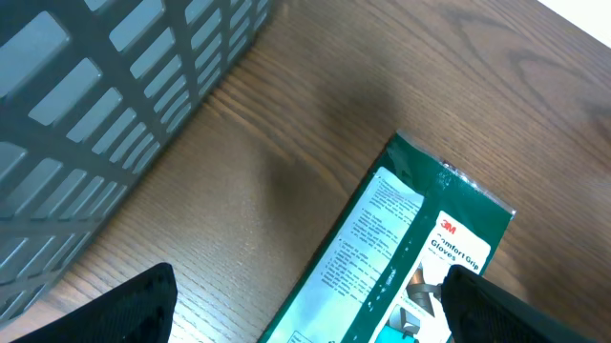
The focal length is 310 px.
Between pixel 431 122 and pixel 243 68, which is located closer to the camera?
pixel 243 68

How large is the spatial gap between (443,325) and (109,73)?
293 mm

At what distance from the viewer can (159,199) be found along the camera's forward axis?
0.258 meters

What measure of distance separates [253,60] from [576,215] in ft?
1.217

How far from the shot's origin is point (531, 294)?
29.6 cm

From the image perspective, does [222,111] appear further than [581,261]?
No

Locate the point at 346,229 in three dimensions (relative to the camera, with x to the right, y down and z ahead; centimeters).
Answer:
(3.3, 4.9, 26.7)

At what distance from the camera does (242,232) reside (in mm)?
263

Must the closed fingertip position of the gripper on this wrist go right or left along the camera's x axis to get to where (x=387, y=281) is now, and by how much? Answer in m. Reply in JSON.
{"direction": "right", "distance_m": 0.068}

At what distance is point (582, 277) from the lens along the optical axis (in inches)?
12.18

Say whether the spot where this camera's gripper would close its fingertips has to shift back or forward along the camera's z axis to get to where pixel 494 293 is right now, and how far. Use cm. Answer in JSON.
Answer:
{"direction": "back", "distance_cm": 2.2}

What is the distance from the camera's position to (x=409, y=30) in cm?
34.0

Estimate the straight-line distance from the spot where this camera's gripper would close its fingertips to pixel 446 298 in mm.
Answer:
43

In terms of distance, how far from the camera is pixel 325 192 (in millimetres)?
283

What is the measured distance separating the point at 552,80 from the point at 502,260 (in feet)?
0.739

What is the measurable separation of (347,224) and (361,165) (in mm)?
60

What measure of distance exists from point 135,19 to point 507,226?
0.337m

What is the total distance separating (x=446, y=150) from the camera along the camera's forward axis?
0.315 m

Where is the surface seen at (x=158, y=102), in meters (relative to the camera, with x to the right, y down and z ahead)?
(-0.083, -0.039, 0.171)

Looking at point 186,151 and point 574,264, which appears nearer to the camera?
point 186,151

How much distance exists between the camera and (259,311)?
252 millimetres

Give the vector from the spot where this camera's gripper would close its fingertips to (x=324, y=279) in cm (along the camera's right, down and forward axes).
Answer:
(1.4, 5.4, 15.7)

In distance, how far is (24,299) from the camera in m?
0.177

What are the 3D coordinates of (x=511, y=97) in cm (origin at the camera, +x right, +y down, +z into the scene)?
(22.7, -8.3, 34.4)

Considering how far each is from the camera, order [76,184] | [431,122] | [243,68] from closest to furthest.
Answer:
[76,184] → [243,68] → [431,122]

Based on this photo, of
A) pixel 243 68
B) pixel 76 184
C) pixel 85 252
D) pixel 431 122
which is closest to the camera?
pixel 76 184

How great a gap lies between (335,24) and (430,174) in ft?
0.603
